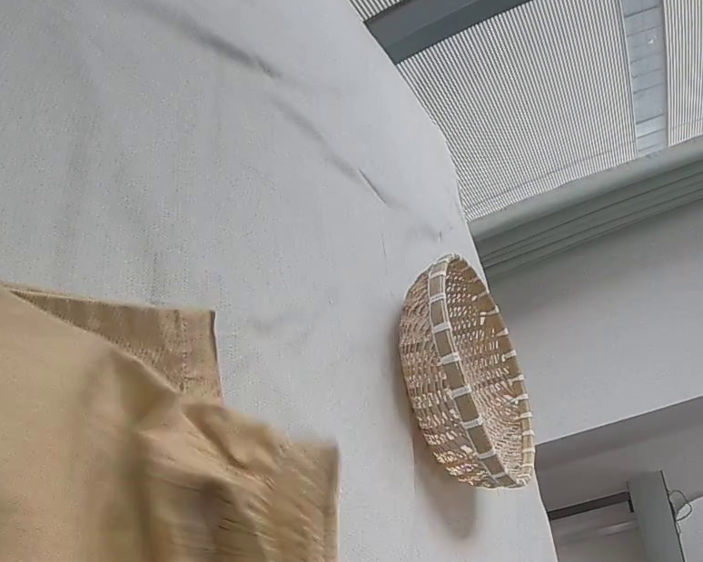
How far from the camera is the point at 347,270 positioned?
473mm

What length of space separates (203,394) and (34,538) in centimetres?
11.4

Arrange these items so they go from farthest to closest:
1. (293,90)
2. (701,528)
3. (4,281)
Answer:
(701,528) > (293,90) > (4,281)

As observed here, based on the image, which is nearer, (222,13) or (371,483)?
(371,483)

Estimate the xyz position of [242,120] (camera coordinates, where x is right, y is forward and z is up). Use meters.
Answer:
(-0.093, 0.412, 0.140)

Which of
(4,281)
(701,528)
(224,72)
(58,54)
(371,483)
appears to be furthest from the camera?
(701,528)

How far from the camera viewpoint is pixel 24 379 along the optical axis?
0.464 ft

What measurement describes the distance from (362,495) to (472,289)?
36.0 cm

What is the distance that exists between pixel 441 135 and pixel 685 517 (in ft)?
6.874

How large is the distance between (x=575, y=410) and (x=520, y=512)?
117.7cm

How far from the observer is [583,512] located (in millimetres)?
1881

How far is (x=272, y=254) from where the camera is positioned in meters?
0.368

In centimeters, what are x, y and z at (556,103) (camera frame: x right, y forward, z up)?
(62.3, 142.1, 58.9)

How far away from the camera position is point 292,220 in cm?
41.6

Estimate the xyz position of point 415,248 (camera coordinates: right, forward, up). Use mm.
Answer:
(94, 710, 50)

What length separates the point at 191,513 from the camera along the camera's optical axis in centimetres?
16.7

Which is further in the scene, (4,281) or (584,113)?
(584,113)

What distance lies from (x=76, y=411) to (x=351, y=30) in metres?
0.982

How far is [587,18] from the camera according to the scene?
1.179m

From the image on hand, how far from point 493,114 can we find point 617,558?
2072mm

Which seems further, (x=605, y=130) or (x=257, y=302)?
(x=605, y=130)

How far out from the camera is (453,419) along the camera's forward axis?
407mm

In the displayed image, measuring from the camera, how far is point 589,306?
1.788 metres
